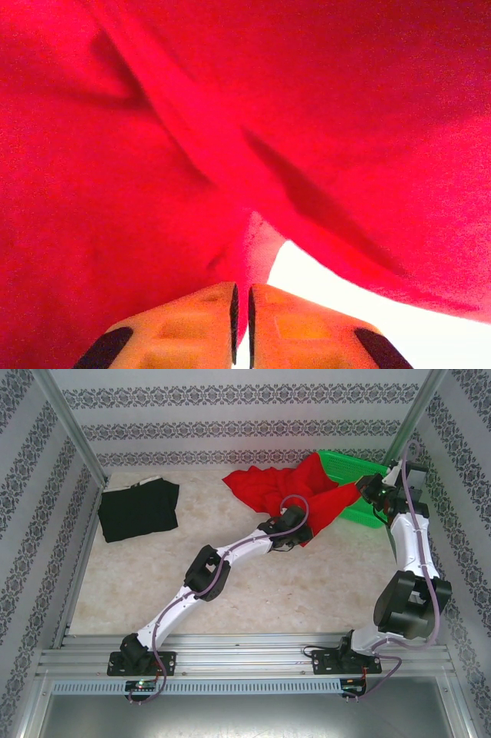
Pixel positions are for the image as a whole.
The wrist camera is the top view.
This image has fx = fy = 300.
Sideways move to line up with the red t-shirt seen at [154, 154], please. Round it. Estimate: 3 centimetres left.
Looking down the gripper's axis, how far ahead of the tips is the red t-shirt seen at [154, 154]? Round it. 2 centimetres more.
